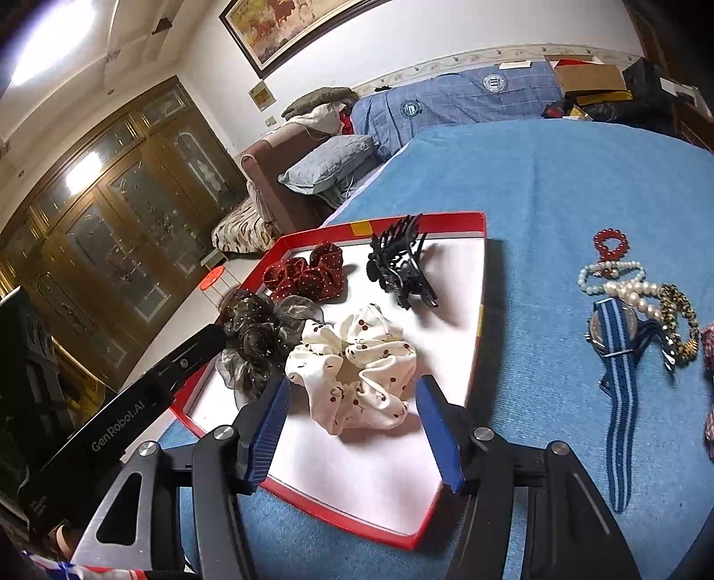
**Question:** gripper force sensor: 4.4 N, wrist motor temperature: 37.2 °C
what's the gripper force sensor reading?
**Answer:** the gripper force sensor reads 4.4 N.

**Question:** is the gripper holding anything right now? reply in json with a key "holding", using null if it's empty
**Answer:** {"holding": null}

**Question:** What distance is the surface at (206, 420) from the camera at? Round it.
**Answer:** 23 cm.

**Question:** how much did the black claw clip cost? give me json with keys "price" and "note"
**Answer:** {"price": null, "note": "can't tell the price from a photo"}

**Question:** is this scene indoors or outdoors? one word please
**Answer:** indoors

